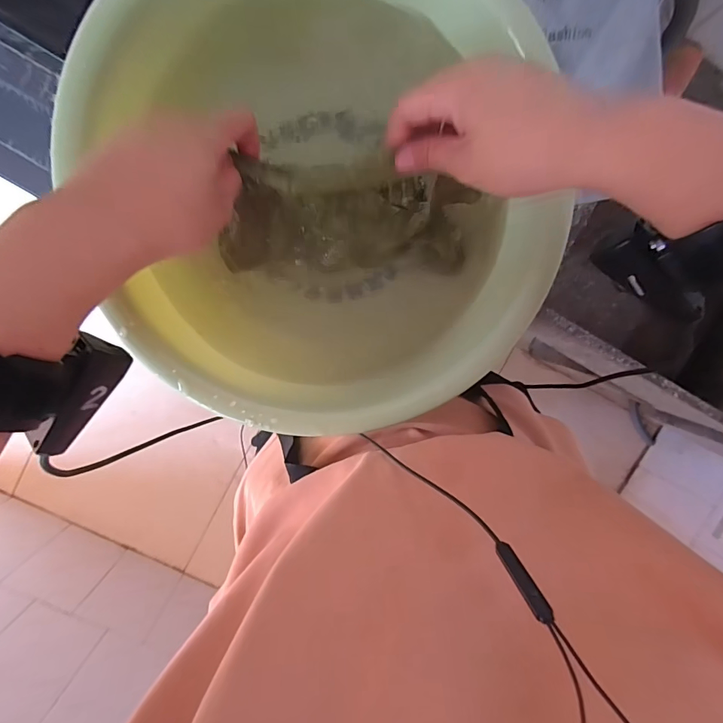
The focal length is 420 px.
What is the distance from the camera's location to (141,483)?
1395mm

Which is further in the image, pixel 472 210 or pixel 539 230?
pixel 472 210

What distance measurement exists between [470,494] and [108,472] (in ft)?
4.652

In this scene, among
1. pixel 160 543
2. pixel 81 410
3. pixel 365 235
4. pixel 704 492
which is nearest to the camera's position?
pixel 81 410

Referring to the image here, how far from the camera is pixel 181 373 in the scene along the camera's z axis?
0.985 ft

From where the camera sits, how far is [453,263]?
37.4 centimetres

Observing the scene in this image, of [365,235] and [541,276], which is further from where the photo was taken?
[365,235]

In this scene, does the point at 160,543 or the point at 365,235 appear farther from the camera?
the point at 160,543

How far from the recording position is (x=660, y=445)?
1.347 metres

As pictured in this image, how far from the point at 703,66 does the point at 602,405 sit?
1062 mm

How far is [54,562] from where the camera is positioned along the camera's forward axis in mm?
1202

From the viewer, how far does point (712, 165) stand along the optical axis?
0.603 ft

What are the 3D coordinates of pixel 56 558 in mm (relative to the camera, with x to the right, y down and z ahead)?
(-882, 570, 1209)

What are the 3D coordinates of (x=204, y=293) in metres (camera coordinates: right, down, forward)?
(-0.127, -0.055, 0.337)

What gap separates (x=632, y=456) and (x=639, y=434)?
0.250 ft

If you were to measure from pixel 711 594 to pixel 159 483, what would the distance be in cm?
152.4

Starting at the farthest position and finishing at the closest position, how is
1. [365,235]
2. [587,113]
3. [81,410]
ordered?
[365,235] → [81,410] → [587,113]

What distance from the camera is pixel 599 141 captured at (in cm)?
19.9

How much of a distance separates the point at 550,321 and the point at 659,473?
104.1 cm

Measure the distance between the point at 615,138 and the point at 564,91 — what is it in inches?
1.29

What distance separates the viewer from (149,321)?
11.91 inches

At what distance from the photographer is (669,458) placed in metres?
1.318

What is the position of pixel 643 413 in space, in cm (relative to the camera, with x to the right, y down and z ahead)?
(90.3, 16.5, 133.6)
